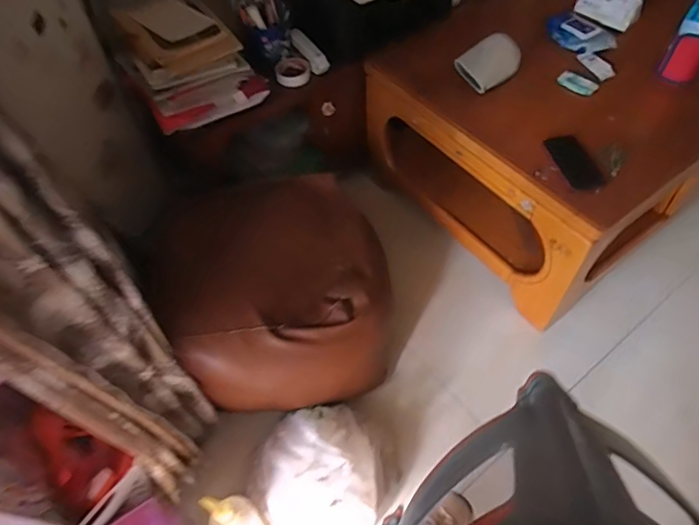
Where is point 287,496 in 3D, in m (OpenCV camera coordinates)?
(-0.136, 0.508, 1.124)

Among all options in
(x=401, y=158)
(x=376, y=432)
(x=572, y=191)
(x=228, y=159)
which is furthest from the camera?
(x=401, y=158)

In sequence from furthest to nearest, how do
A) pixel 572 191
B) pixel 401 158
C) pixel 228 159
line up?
pixel 401 158, pixel 228 159, pixel 572 191

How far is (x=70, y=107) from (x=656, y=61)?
1405 mm

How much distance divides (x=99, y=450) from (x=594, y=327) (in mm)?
1238

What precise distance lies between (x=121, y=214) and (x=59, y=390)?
72.2 cm

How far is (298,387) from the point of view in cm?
118.4

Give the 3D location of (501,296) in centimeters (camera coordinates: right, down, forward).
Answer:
(41.5, 9.2, 141.3)

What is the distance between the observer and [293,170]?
1.531m

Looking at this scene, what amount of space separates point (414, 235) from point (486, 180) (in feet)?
1.469

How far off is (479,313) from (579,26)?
828 millimetres

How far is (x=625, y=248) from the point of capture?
1.439 meters

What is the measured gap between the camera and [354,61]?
1420mm

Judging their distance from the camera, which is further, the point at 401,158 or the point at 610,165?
the point at 401,158

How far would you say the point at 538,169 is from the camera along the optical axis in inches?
44.68

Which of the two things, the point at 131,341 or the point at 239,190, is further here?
the point at 239,190

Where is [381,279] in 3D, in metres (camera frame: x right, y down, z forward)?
(0.078, 0.040, 1.255)

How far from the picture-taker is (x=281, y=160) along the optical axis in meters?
1.495

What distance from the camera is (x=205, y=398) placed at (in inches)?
45.40

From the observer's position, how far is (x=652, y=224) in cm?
143.6

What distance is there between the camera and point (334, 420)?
117.7 cm

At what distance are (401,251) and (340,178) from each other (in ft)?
1.001

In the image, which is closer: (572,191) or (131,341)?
(131,341)
